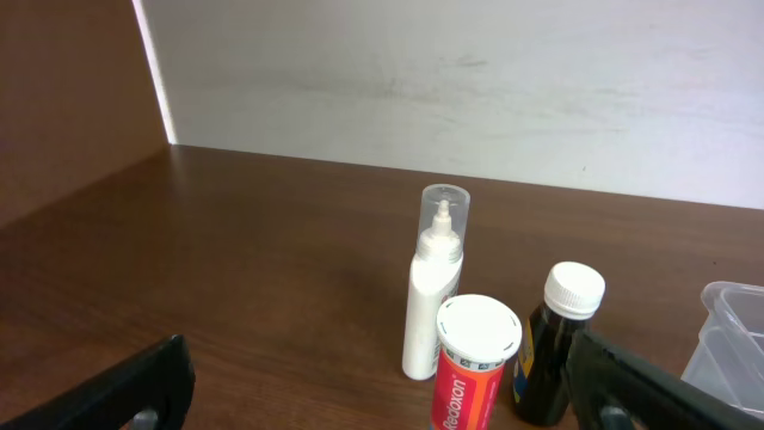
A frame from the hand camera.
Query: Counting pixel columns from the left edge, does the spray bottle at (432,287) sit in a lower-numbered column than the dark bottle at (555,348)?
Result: yes
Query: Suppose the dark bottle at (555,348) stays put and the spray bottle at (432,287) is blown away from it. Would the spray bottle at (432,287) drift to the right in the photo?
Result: no
